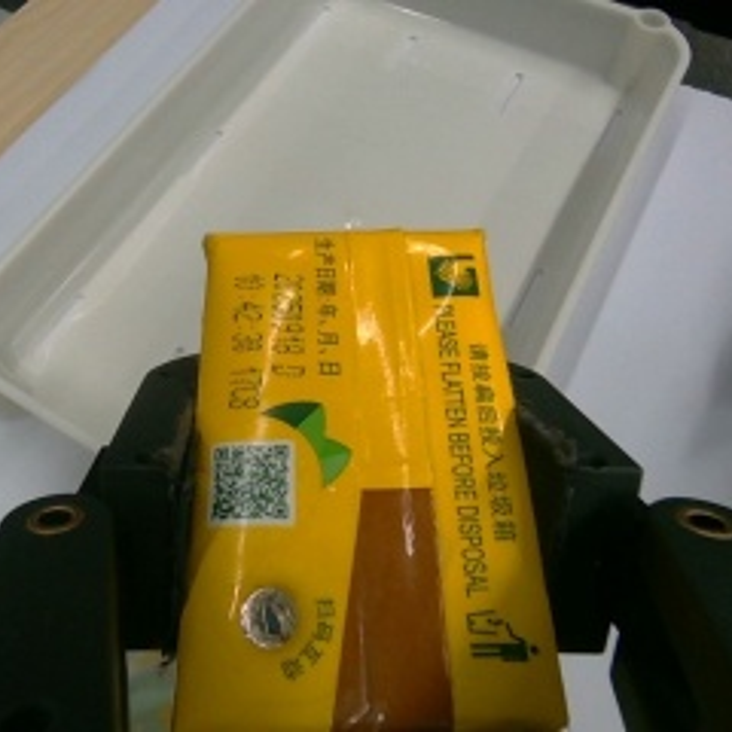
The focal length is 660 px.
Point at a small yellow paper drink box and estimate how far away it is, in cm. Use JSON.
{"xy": [367, 611], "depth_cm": 7.6}
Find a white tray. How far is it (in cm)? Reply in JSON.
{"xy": [358, 114], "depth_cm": 34.4}
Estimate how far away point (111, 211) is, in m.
0.308
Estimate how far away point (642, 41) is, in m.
0.319
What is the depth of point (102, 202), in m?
0.300
